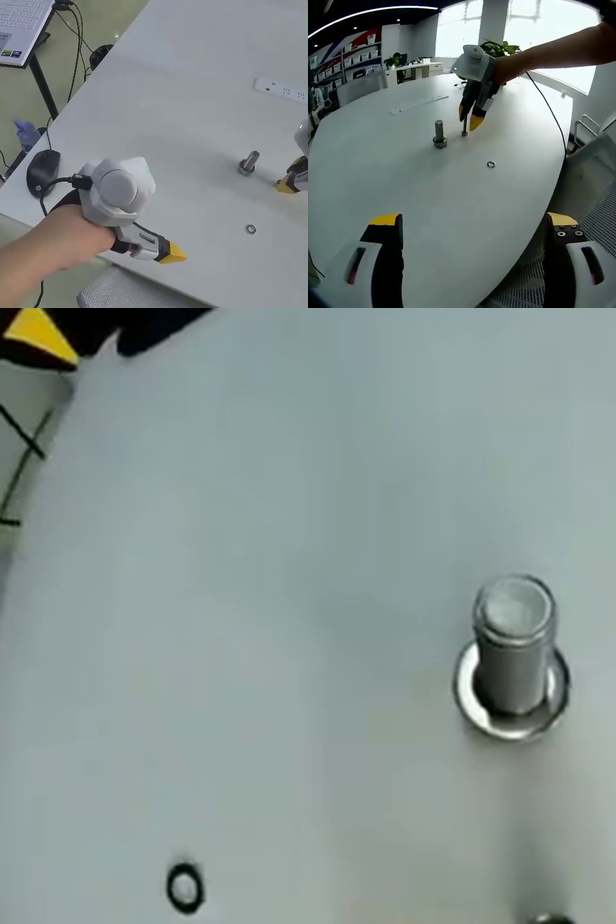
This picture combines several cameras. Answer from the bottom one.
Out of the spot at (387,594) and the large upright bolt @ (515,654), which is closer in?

large upright bolt @ (515,654)

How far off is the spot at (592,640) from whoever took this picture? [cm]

15.9

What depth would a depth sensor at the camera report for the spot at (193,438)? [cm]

29.5

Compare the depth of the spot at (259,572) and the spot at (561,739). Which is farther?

spot at (259,572)

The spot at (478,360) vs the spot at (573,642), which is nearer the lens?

spot at (573,642)

